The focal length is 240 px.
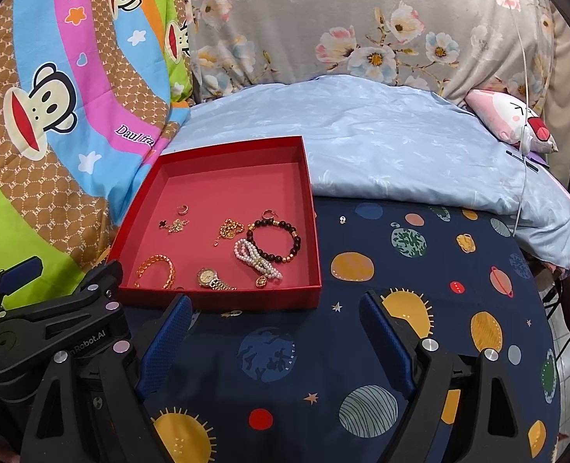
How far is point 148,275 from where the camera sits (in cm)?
26.3

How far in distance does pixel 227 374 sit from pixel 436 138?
664mm

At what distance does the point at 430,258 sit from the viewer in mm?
260

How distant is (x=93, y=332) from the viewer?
74mm

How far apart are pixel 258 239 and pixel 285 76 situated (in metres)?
0.955

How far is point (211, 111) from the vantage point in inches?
28.97

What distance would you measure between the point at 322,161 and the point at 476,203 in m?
0.282

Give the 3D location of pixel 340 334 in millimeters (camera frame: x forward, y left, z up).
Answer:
(204, -51, -94)

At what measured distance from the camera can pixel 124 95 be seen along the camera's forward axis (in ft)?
1.521

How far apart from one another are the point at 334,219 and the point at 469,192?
9.84 inches

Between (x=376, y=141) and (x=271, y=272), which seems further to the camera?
(x=376, y=141)

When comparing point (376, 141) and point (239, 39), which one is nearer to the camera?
point (376, 141)

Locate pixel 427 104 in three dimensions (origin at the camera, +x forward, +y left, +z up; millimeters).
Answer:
(757, -585, 516)

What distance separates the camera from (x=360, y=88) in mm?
826

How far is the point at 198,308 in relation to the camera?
0.739ft

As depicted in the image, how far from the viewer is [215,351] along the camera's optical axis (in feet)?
0.646

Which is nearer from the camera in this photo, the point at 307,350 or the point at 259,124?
the point at 307,350

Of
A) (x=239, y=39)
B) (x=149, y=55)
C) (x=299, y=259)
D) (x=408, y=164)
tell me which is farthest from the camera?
(x=239, y=39)

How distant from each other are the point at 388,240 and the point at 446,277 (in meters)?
0.092

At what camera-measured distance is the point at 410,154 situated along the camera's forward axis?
41.2 centimetres

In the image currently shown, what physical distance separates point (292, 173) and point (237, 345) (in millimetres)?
254

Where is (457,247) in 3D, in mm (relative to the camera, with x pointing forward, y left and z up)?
(270, -238, -21)

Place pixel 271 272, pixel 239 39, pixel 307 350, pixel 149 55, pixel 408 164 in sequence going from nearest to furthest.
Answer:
1. pixel 307 350
2. pixel 271 272
3. pixel 408 164
4. pixel 149 55
5. pixel 239 39
